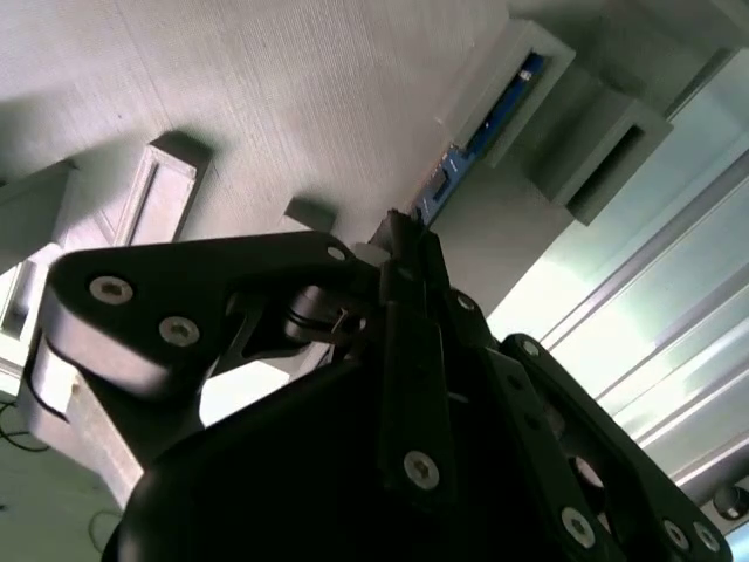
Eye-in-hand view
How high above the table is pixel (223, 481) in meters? 0.117 meters.
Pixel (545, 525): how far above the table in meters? 0.116 meters.
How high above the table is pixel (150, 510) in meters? 0.123 meters.
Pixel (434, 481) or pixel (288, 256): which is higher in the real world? Pixel (434, 481).
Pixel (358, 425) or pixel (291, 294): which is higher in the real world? Pixel (358, 425).
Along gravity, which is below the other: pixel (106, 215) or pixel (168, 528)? Pixel (106, 215).
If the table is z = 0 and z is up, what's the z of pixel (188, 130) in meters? 0.000 meters.
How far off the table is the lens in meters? 0.153 meters.
